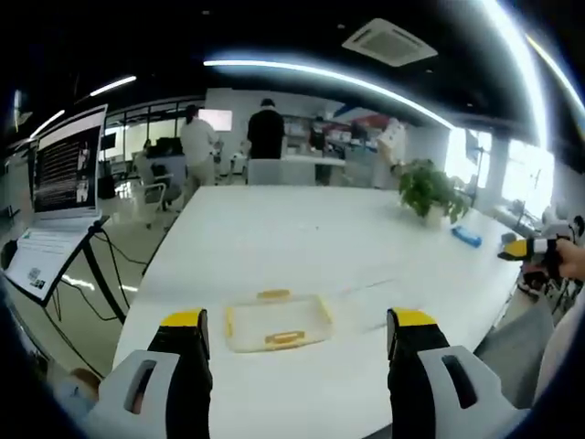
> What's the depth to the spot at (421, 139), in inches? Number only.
179.1
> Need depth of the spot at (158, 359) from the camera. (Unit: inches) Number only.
1.8
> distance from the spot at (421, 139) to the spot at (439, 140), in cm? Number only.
58.1
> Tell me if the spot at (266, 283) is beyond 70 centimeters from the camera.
No
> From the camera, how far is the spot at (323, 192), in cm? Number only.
114.6
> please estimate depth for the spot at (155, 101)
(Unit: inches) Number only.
114.3
